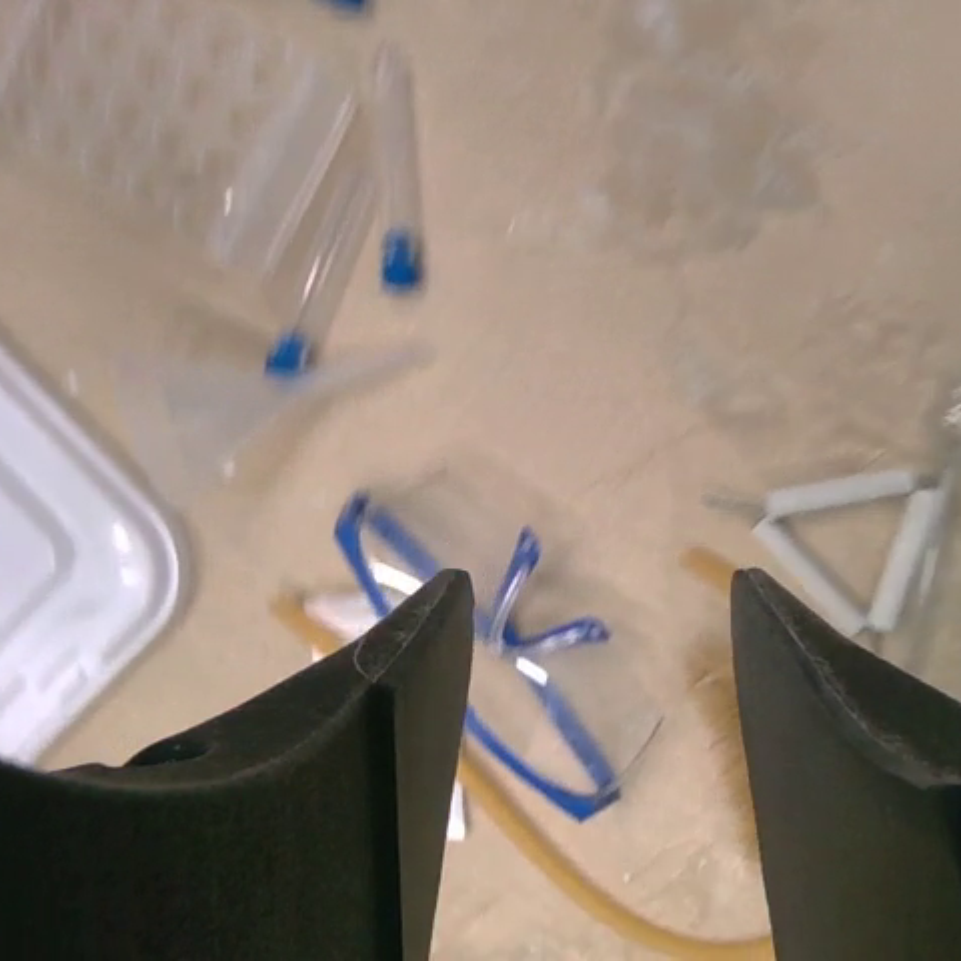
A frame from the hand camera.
> How much distance separates the camera from the amber hose at (491, 795) in centimetres?
~34.0 cm
> I need to line up with the amber hose at (491, 795). How far sideways in centimetres?
4.5 cm to the left
